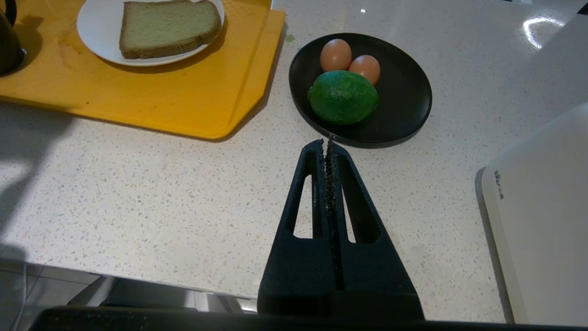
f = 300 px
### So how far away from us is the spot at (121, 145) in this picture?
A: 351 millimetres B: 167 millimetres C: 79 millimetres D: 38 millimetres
A

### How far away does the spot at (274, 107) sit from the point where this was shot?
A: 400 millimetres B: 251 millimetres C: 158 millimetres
A

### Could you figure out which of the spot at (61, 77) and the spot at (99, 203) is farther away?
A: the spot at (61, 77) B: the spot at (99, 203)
A

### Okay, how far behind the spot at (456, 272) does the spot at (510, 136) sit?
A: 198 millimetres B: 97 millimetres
B

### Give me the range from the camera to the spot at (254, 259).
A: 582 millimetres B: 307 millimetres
B

